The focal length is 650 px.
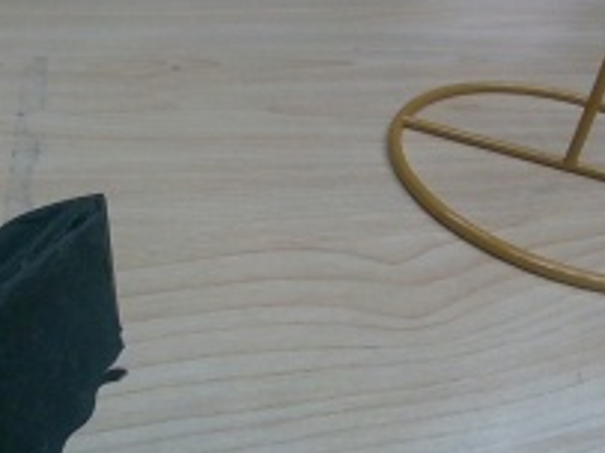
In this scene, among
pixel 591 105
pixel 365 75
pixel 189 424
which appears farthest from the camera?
pixel 365 75

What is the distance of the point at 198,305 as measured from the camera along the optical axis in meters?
0.195

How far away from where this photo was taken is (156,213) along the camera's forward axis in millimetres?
229

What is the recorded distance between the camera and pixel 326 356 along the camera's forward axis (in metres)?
0.183

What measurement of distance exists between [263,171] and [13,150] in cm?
9.5

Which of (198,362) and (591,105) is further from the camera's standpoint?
(591,105)

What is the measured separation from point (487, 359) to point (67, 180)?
0.158 meters

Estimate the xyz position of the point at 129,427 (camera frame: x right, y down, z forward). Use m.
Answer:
(-0.041, 0.048, 0.160)

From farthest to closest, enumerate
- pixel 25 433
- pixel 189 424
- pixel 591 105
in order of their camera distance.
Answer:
pixel 591 105 > pixel 189 424 > pixel 25 433

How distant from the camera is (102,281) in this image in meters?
0.089

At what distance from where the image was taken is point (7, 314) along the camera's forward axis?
69mm

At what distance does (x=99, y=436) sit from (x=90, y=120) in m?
0.155

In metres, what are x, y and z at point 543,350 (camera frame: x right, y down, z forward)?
(0.073, 0.037, 0.191)

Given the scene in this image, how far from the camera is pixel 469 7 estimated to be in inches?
17.60

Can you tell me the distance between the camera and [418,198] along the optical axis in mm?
247

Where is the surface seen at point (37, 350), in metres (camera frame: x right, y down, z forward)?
(-0.030, 0.014, 0.075)

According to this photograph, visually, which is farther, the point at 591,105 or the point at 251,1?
the point at 251,1

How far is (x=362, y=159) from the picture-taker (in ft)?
0.882

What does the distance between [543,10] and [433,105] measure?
21.0 centimetres

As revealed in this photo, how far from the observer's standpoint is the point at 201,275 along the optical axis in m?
0.205

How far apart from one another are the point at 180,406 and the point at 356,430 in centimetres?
4.5

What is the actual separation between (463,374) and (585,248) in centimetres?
8.4
